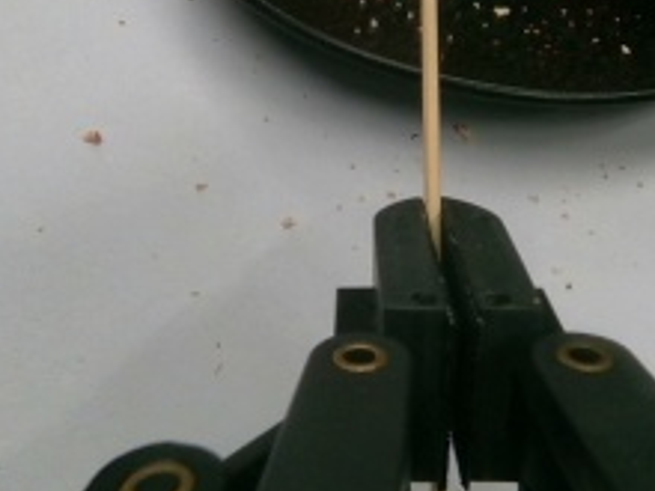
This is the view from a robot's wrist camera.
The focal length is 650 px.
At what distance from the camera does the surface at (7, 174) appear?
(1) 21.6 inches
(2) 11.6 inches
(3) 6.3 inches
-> (3) 6.3 inches
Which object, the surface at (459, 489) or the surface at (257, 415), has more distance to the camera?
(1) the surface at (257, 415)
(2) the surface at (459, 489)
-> (1) the surface at (257, 415)
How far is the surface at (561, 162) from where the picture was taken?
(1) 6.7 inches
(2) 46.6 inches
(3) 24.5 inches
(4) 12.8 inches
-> (1) 6.7 inches
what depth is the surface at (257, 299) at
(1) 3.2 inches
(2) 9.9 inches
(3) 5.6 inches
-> (3) 5.6 inches
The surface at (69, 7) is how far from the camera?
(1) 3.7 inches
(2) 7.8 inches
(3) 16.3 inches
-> (2) 7.8 inches
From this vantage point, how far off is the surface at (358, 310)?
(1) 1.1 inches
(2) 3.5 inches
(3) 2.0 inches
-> (2) 3.5 inches
